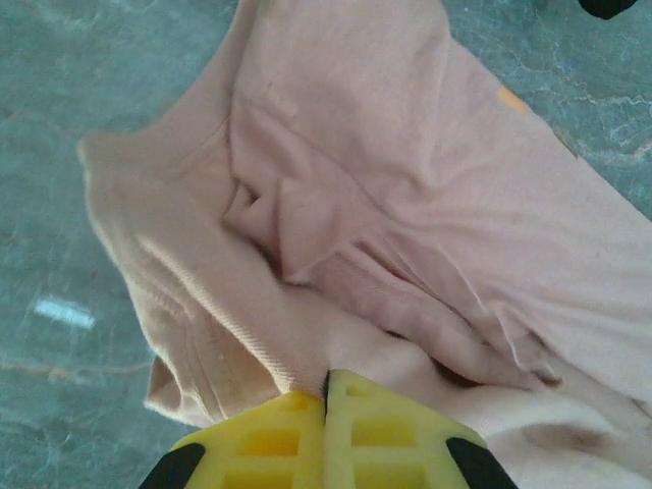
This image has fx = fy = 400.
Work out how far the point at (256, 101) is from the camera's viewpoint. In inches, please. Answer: 7.9
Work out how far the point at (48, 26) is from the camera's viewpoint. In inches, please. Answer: 6.9
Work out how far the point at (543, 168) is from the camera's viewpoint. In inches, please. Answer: 10.2
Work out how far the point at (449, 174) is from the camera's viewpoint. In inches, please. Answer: 9.4
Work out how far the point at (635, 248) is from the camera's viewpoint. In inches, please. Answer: 11.5
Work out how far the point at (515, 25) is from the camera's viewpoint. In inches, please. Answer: 9.3
